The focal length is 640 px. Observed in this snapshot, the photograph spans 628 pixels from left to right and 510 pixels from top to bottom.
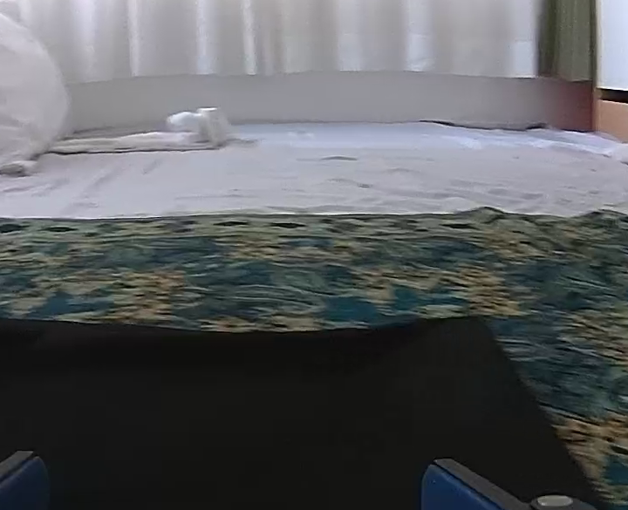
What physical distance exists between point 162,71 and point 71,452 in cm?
159.2

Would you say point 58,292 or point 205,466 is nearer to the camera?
point 205,466

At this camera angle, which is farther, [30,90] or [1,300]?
[30,90]

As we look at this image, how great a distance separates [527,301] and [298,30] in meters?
1.437

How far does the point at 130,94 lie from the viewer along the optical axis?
5.490 feet

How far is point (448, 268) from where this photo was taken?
1.654ft

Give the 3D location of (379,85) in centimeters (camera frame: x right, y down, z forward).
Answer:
(18.7, -46.7, 175.7)

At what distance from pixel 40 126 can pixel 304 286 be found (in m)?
0.973

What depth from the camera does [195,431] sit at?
0.240 meters

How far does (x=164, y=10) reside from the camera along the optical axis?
5.389ft

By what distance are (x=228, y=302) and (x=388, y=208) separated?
1.101ft

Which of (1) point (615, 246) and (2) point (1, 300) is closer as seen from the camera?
(2) point (1, 300)

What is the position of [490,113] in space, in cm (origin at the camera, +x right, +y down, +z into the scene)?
(51.3, -40.9, 180.8)

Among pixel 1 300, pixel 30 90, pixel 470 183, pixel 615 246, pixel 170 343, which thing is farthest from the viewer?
pixel 30 90

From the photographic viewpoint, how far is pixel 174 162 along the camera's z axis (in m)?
1.120

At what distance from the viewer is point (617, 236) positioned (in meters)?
0.598

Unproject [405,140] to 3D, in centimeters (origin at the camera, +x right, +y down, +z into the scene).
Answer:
(19.4, -24.1, 135.5)

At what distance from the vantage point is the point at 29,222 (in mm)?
619

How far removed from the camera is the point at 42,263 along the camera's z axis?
0.502m

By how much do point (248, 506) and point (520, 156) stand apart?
41.24 inches

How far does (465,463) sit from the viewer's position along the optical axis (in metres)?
0.223

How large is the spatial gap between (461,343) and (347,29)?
5.075 ft

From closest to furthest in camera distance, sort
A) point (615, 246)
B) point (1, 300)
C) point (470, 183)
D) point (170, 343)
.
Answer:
point (170, 343), point (1, 300), point (615, 246), point (470, 183)
